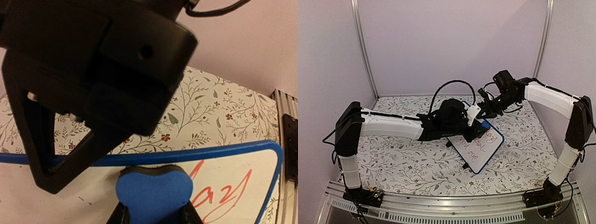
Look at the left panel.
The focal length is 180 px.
<question>Give me the range from the camera to the spot at pixel (37, 118).</question>
<answer>76 millimetres</answer>
<question>Give me the range from the camera to the blue eraser near (153, 192).</question>
<answer>79 millimetres</answer>
<question>Give me the range from the camera to the spot at pixel (92, 173).</question>
<answer>94 millimetres</answer>
<question>Give me the range from the camera to the spot at pixel (142, 173).</question>
<answer>80 millimetres</answer>
<question>Give me the range from the camera to the spot at pixel (27, 98).</question>
<answer>66 millimetres</answer>
<question>Give me the range from the camera to the spot at pixel (266, 10).</question>
<answer>343 millimetres</answer>
<question>The spot at pixel (149, 206) is how far from the camera?</question>
<answer>79 millimetres</answer>
<question>Depth to the spot at pixel (66, 69), please.</question>
<answer>38 millimetres</answer>
